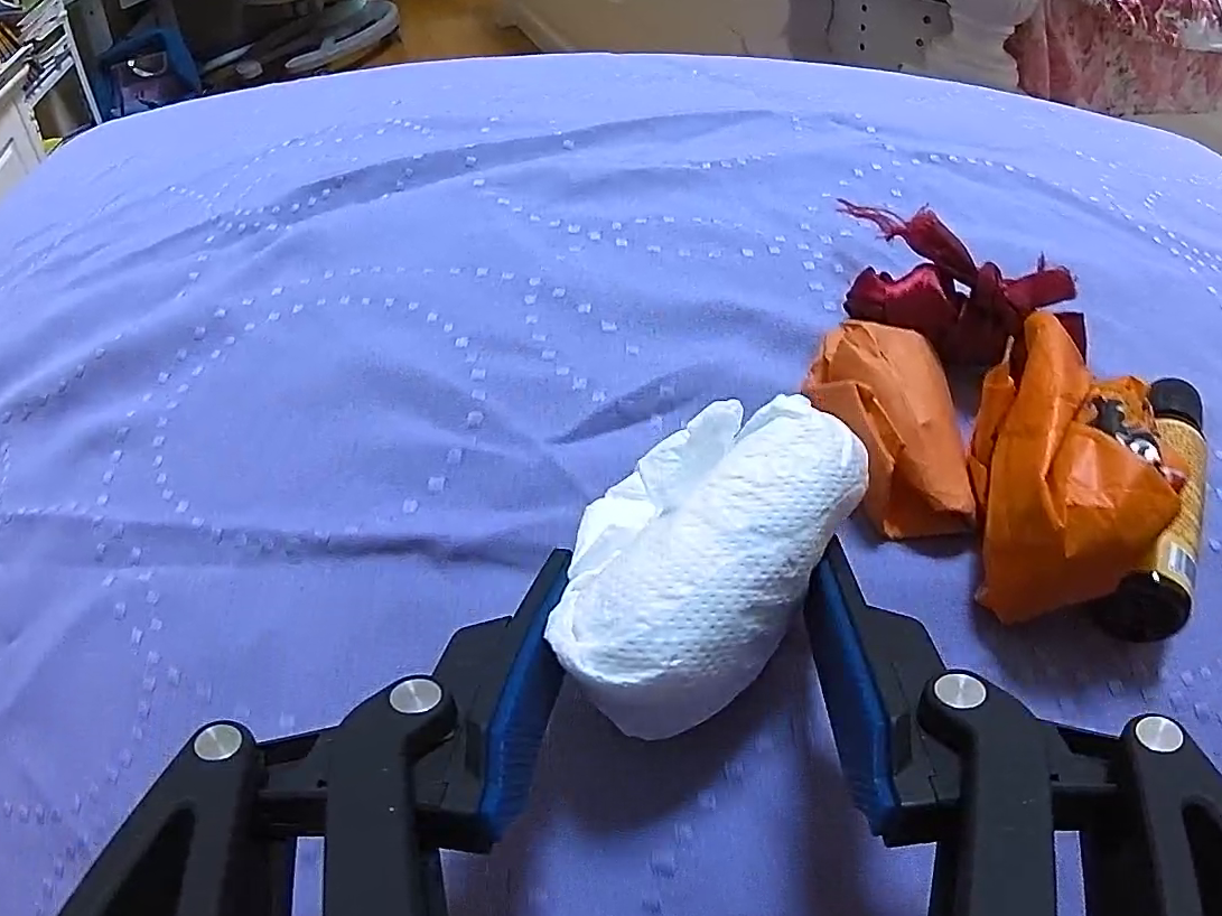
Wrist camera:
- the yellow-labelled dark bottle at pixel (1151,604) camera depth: 113 millimetres.
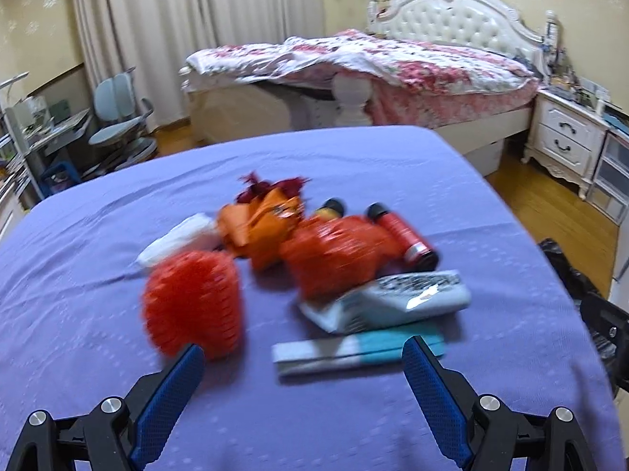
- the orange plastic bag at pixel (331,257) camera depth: 152 millimetres.
